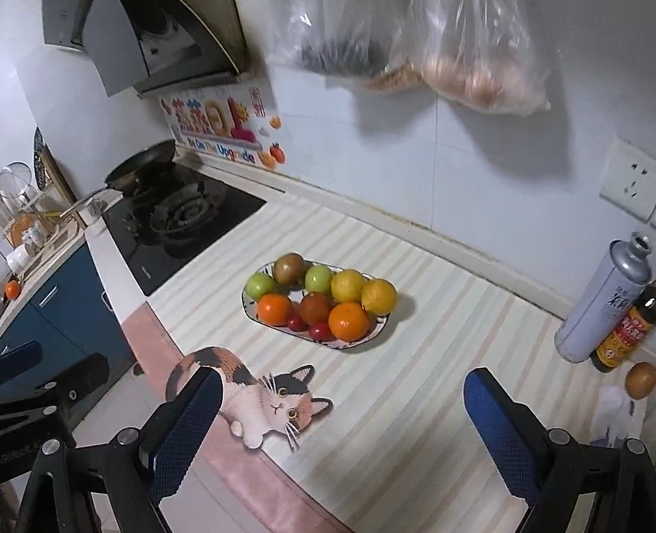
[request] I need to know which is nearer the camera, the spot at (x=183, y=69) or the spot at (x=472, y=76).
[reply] spot at (x=472, y=76)
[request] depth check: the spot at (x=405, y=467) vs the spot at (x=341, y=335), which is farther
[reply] spot at (x=341, y=335)
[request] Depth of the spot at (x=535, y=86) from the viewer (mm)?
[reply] 225
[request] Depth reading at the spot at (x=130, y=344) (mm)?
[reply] 572
